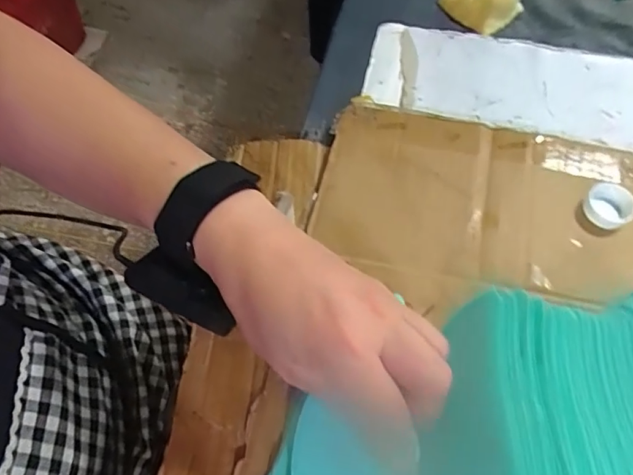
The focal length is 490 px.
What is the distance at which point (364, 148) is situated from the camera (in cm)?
38.3

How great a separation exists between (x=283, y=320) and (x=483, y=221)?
18.0 cm

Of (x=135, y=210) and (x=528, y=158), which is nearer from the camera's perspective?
(x=135, y=210)

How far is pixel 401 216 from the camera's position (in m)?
0.355

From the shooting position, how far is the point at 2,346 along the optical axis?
1.075 ft

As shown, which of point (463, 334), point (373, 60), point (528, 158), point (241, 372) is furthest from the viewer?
point (373, 60)

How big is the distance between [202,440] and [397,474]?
0.390 ft

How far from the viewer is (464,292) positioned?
12.58 inches

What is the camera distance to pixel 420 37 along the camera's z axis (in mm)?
467

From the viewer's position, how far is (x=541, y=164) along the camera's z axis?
1.188 feet

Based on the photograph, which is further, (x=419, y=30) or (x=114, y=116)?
(x=419, y=30)

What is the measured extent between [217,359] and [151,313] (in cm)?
16.5

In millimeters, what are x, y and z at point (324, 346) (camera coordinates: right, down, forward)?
(4, 51, 226)

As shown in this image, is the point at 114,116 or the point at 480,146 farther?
the point at 480,146

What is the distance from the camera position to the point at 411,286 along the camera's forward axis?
0.324 m

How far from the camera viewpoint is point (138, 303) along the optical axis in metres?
0.461

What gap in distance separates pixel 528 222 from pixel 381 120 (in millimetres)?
141

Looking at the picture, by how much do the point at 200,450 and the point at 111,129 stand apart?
0.196m

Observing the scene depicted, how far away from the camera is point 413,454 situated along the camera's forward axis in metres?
0.239

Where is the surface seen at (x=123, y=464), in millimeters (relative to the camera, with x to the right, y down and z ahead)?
(-145, 171, 372)

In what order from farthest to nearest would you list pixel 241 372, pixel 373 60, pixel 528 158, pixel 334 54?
pixel 334 54, pixel 373 60, pixel 528 158, pixel 241 372

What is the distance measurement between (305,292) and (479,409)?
0.110m

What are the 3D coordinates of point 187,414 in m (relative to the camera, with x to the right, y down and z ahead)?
(-0.078, 0.108, 0.301)
